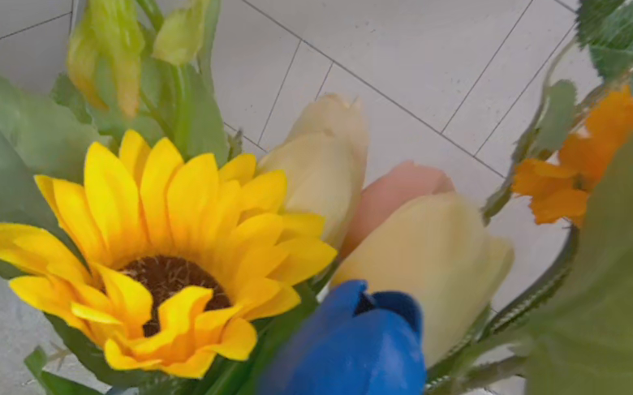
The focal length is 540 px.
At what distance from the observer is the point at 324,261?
130mm

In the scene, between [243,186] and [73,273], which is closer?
[73,273]

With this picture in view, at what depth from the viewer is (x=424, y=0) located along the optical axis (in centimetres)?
48.1

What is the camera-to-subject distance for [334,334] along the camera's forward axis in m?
0.105

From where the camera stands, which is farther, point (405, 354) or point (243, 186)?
point (243, 186)

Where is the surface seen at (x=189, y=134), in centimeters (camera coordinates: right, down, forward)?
(-3.3, -1.4, 14.1)

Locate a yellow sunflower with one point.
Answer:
(157, 262)

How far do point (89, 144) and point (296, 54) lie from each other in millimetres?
424

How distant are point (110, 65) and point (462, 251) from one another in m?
0.090

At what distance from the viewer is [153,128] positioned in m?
0.137

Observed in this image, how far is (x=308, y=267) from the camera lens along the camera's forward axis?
5.04 inches

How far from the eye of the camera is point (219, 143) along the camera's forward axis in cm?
15.2

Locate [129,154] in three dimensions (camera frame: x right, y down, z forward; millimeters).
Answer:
(-45, -9, 129)

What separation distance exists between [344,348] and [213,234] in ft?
0.148

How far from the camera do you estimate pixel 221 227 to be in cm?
13.0

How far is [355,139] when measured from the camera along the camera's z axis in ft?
0.544

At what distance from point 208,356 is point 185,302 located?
0.46 inches
